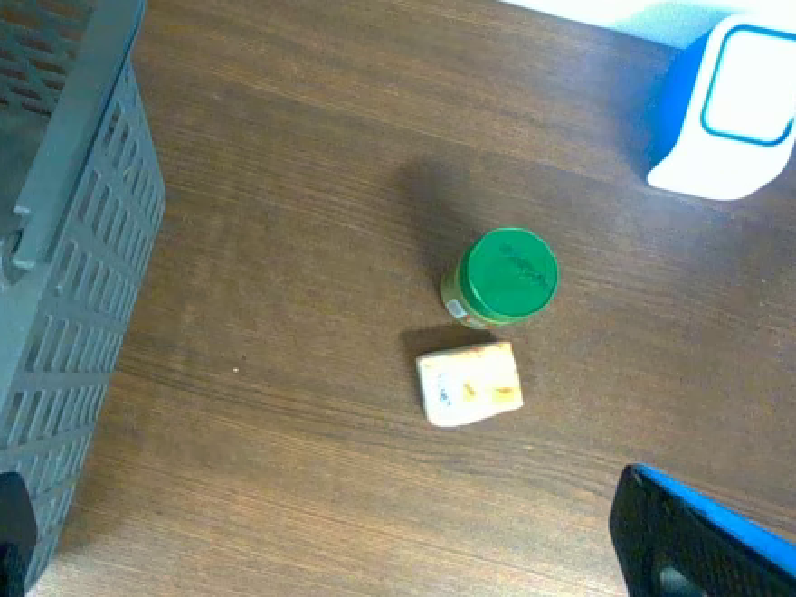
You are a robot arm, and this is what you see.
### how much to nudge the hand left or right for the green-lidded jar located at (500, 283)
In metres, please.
0.123 metres to the right.

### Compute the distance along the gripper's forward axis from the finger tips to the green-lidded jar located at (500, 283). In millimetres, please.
311 millimetres.

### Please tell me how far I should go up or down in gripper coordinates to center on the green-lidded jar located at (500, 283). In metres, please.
0.105 metres down.

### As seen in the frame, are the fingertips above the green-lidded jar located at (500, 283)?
No.

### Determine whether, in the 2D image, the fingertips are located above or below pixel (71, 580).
Above.

